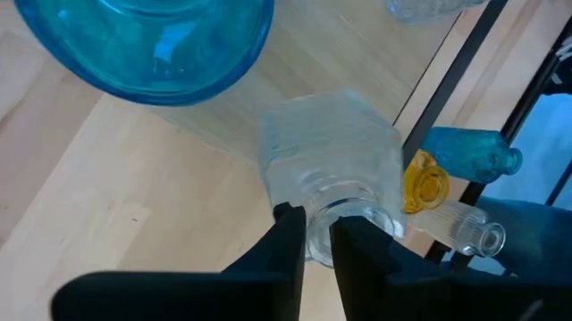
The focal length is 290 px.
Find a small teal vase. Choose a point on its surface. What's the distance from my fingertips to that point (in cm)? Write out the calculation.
Where the fingertips would meet: at (315, 214), depth ≈ 11.0 cm
Small teal vase: at (471, 152), depth ≈ 33.1 cm
Forward = object depth - fingertip depth = 33.1 - 11.0 = 22.1 cm
Right of the fingertips ≈ 20.1 cm
Down from the fingertips ≈ -3.2 cm
Total distance = √(forward² + right² + down²) = √(22.1² + 20.1² + (-3.2)²) = 30.0 cm
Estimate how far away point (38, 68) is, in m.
0.25
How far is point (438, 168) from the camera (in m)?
0.30
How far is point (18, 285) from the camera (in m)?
0.28
